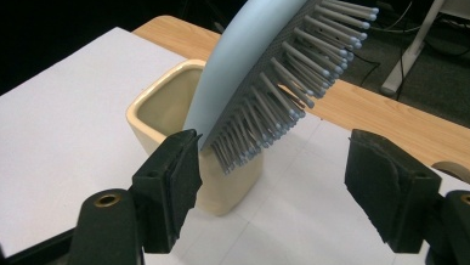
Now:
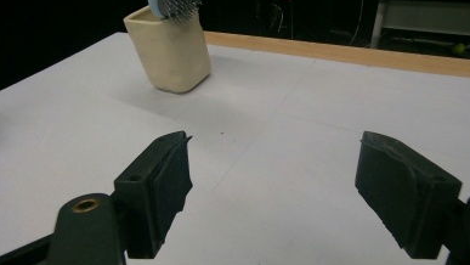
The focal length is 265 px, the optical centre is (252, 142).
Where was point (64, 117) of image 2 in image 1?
[32, 227]
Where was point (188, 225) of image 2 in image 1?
out of view
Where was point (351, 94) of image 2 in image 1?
out of view
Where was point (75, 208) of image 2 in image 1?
on the gripper
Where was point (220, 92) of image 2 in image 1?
[279, 224]
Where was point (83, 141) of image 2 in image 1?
out of view
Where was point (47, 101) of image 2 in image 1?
[9, 176]
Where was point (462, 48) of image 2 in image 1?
out of view
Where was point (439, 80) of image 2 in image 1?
out of view
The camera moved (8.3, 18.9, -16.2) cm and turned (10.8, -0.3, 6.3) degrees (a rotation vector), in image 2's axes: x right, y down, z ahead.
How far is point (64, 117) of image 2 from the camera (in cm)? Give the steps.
Same point in image 1: (32, 227)
Lens distortion: small
Corrected for the turn = (32, 227) rotated by (-10.8, 0.3, -6.3) degrees = (28, 313)
Parallax in y = 313 - 117 = 196 px
Pixels from centre = 313 - 142 = 171 px
Depth = (focal length * move down - pixels from centre * move ahead) / parallax = (265 * 18.9 - 171 * (-16.2)) / 196 = (5008.5 - (-2770.2)) / 196 = 7778.7 / 196 = 39.7 cm
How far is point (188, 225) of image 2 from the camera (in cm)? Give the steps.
Same point in image 1: out of view, so can't triangulate
Depth by eye ≈ 23.4 cm
